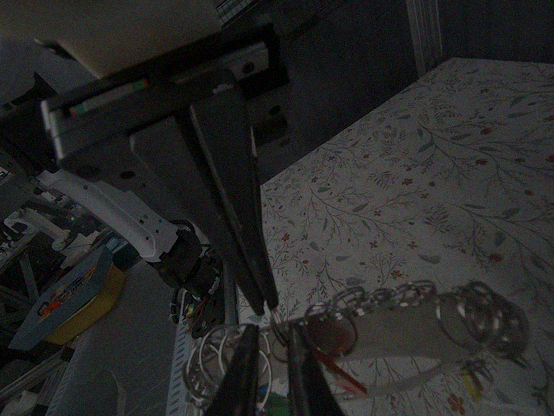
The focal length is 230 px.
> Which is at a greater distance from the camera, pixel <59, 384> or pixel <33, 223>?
pixel <33, 223>
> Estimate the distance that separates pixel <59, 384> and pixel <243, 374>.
~79.6 cm
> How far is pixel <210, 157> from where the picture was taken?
~8.6 cm
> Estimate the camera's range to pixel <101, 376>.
~50.4 cm
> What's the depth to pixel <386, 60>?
~66.7 cm
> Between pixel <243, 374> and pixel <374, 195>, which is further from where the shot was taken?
pixel <374, 195>
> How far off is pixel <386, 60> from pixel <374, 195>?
~45.3 cm
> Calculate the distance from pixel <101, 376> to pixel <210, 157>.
~65.4 cm
